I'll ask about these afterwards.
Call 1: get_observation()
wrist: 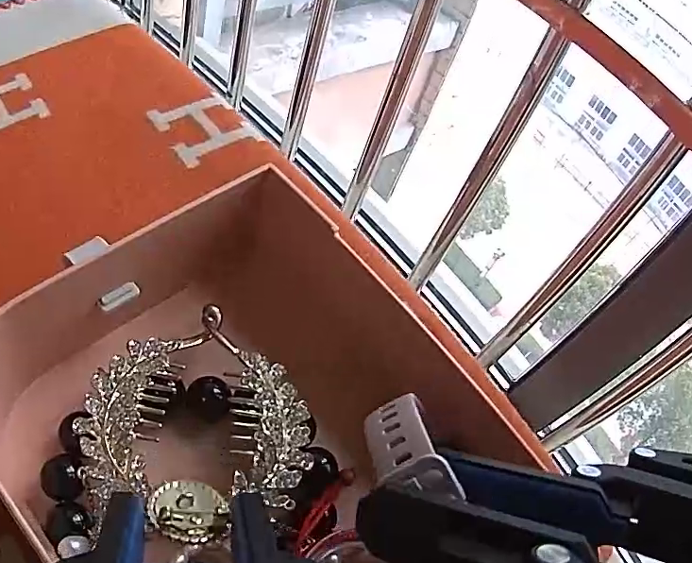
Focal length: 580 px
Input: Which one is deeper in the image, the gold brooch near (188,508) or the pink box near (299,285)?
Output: pink box
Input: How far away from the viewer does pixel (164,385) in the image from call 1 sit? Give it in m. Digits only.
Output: 0.172
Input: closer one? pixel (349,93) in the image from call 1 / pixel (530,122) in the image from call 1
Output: pixel (530,122) in the image from call 1
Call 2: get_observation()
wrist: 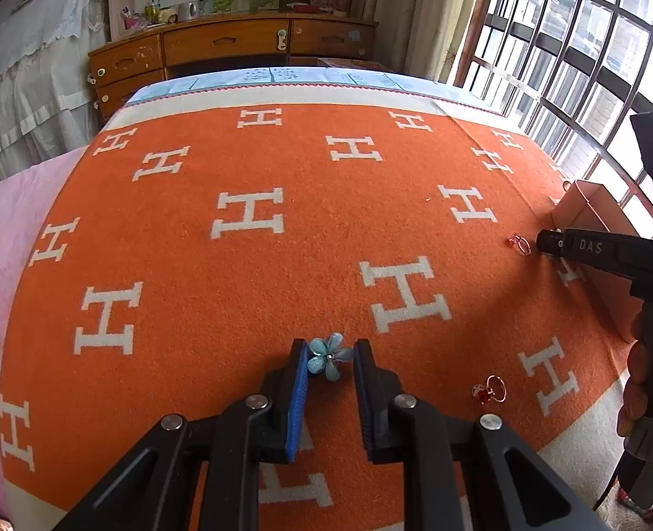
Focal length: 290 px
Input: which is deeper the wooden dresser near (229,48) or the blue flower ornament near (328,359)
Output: wooden dresser
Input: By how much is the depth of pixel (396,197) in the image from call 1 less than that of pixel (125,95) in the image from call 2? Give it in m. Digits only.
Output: 0.122
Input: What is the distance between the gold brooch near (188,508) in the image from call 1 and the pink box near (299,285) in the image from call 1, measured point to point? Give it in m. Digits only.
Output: 0.092
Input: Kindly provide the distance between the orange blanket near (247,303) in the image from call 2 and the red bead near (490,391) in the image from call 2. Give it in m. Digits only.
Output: 0.135
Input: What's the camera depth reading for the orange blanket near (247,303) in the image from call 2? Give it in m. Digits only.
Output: 0.144
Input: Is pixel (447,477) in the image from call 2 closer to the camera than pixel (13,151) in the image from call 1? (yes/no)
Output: yes
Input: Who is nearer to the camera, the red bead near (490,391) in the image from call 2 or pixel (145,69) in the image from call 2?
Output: red bead near (490,391) in the image from call 2
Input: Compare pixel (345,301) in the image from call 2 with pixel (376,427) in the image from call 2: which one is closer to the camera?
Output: pixel (376,427) in the image from call 2
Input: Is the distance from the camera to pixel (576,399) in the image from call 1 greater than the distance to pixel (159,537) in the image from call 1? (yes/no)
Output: yes
